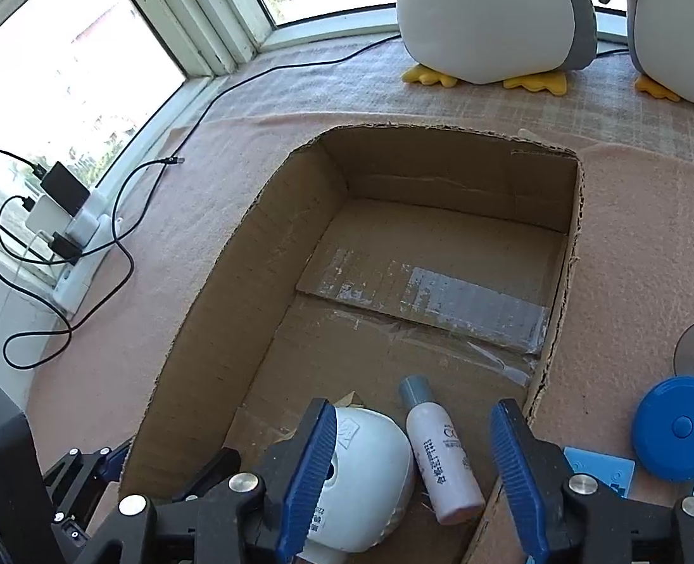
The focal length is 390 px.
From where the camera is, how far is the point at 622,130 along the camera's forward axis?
0.729 feet

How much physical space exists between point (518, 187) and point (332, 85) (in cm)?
28.4

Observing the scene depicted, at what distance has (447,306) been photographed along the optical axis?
0.202 m

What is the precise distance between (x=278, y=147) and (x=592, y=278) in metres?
0.294

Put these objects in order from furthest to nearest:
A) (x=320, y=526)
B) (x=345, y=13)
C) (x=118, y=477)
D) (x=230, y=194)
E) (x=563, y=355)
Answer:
1. (x=345, y=13)
2. (x=230, y=194)
3. (x=118, y=477)
4. (x=563, y=355)
5. (x=320, y=526)

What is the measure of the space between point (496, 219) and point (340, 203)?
109 millimetres

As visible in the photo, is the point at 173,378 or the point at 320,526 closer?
the point at 320,526

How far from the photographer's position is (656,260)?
169mm

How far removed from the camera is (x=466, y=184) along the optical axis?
211 mm

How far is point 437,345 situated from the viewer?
0.196 m

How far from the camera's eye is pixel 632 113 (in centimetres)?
22.6

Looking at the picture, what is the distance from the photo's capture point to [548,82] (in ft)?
0.868

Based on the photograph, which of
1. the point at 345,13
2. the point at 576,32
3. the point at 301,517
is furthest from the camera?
the point at 345,13

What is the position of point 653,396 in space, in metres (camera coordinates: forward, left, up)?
(0.130, -0.136, -0.051)

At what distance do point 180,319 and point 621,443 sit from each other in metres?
0.310

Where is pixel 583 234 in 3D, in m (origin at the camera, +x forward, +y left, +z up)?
(0.196, -0.136, 0.030)

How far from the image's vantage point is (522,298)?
0.614 ft

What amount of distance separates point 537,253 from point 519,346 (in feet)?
0.186

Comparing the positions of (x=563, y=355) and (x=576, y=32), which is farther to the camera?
(x=576, y=32)

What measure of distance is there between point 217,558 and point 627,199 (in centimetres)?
26.4

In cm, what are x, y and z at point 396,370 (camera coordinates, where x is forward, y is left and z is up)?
(19.9, -2.5, -4.6)

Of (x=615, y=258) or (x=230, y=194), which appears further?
(x=230, y=194)

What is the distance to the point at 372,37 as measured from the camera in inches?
16.62
